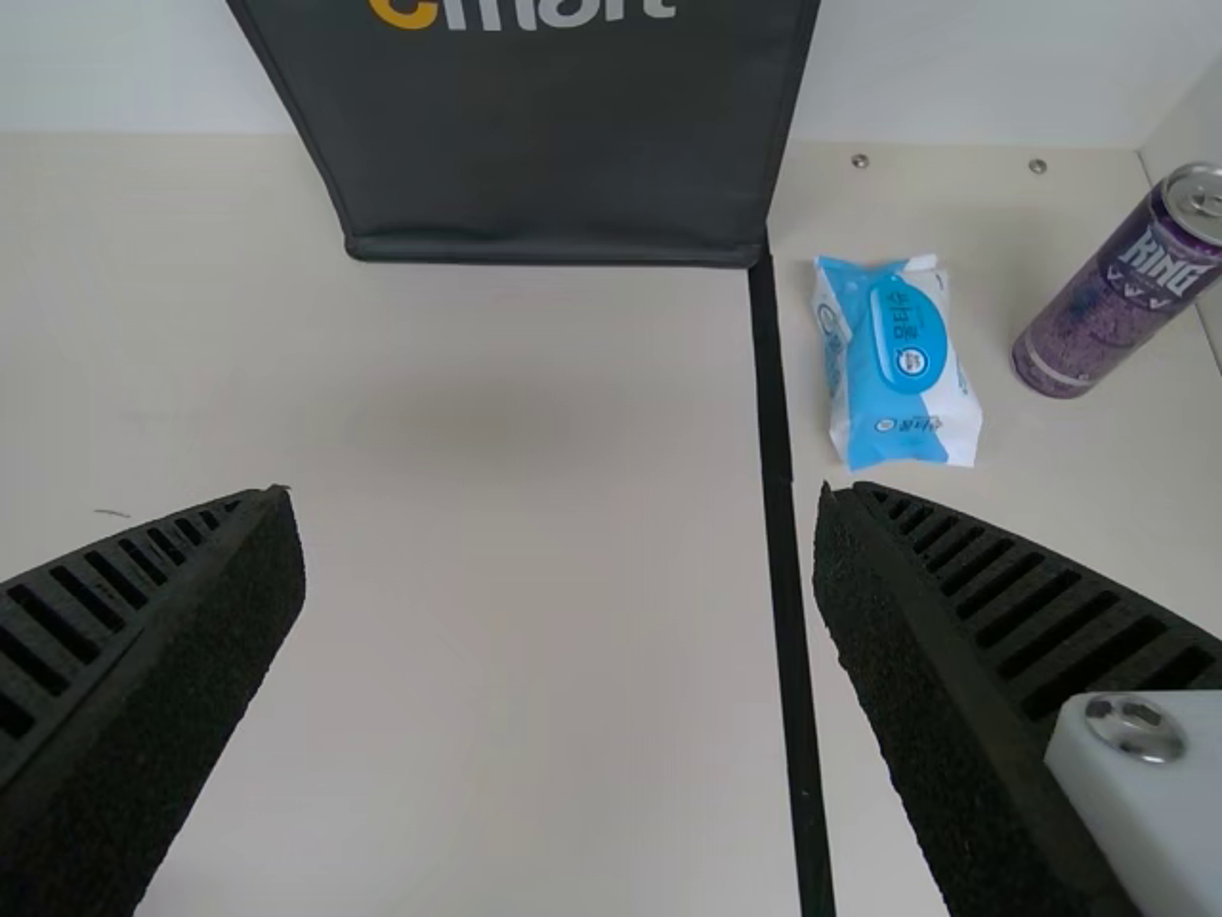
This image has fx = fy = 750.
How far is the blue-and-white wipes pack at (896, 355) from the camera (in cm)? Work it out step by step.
Physical size ≈ 12.4 cm
Edge pixels: (884, 265), (910, 456)
Size in the image = √((910 − 884)² + (456 − 265)²) = 193 px
Distance from the camera = focal length × physical size ÷ size in the image = 750 × 12.4 ÷ 193 = 48.2 cm
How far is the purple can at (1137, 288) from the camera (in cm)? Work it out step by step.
Physical size ≈ 5.3 cm
Edge pixels: (1100, 251), (1169, 320)
Size in the image = √((1169 − 1100)² + (320 − 251)²) = 98 px
Distance from the camera = focal length × physical size ÷ size in the image = 750 × 5.3 ÷ 98 = 40.6 cm
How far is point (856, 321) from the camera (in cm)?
46.2
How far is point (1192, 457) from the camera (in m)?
0.482
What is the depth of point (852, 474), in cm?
47.3
